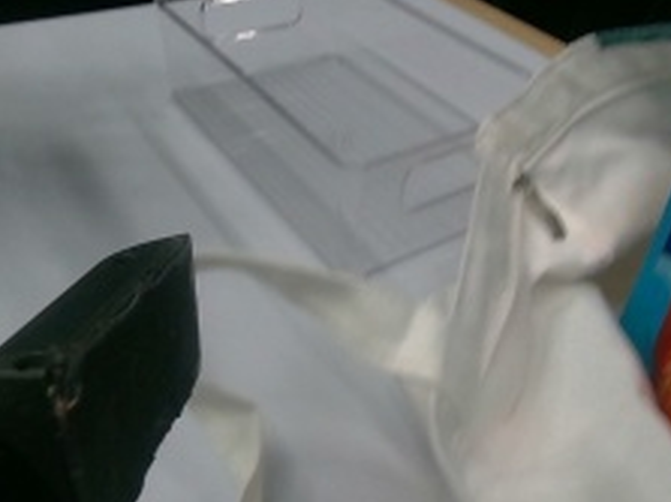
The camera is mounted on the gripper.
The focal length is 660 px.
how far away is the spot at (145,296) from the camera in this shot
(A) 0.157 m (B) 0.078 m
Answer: (B)
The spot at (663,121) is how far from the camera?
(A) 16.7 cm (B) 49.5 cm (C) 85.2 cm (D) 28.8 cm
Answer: (D)
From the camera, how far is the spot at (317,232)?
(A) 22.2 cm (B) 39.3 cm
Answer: (B)
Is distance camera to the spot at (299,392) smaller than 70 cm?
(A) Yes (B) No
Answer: (A)
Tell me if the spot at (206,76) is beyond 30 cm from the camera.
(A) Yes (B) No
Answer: (A)
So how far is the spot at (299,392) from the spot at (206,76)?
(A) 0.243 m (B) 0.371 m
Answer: (A)
